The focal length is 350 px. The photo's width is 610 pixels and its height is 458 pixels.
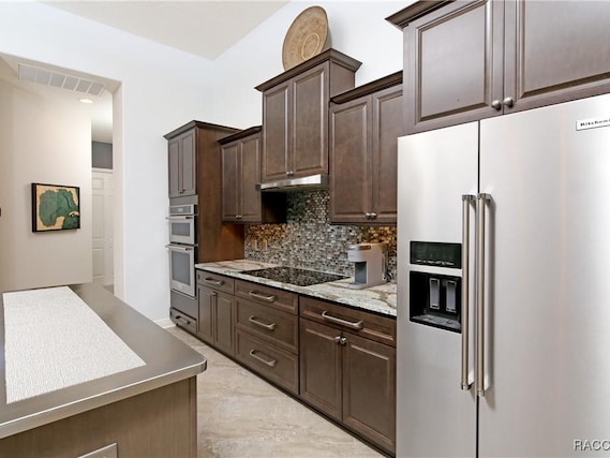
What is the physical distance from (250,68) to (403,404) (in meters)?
3.76

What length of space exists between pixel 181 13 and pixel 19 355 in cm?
364

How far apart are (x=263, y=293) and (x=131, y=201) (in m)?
2.28

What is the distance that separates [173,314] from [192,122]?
89.0 inches

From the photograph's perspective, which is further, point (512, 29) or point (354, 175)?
point (354, 175)

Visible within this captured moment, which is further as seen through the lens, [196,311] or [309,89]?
[196,311]

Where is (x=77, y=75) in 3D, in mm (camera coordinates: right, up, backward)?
(-2420, 1635, -3733)

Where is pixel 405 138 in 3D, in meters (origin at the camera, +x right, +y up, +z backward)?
(0.48, 0.43, -1.65)

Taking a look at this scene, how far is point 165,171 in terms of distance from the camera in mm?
4271

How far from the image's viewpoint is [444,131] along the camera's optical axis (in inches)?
59.4

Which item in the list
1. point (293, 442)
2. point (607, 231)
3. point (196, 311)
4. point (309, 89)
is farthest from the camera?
point (196, 311)

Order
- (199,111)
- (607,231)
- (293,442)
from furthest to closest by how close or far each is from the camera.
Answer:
(199,111) → (293,442) → (607,231)

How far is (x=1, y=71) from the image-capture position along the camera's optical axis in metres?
3.73

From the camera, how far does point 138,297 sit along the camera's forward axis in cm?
403

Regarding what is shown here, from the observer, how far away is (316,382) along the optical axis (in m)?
2.24

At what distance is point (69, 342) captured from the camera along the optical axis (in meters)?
1.18

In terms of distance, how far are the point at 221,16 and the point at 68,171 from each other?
3461mm

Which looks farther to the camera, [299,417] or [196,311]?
[196,311]

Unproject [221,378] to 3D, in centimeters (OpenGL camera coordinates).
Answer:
(-69, -123, -286)

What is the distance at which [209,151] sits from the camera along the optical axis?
3.75 m

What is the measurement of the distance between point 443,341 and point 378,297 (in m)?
0.55

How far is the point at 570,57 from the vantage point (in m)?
1.21

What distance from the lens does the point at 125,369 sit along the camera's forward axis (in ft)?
3.14
